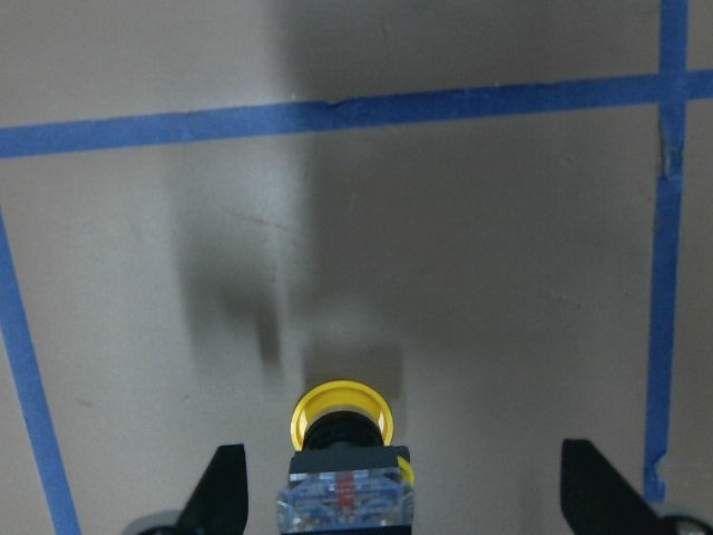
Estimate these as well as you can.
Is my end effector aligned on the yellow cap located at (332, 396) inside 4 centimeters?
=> yes
